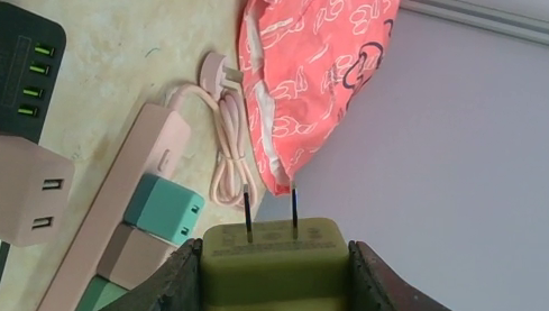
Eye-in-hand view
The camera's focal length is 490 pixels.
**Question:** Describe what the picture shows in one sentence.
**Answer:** A gripper holds an olive green two-pronged plug adapter near a pale surface with a pink power strip, several small cube-shaped chargers, a black multi-port USB hub and a red patterned bag.

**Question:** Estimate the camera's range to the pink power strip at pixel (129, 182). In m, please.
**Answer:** 0.362 m

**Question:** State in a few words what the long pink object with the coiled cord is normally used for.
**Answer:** supplying power to several devices

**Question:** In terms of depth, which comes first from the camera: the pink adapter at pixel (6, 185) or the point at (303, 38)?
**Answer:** the pink adapter at pixel (6, 185)

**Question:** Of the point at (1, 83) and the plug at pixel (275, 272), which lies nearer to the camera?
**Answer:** the plug at pixel (275, 272)

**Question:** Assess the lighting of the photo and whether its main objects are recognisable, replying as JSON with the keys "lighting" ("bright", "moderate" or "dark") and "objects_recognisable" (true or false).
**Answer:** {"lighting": "moderate", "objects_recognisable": true}

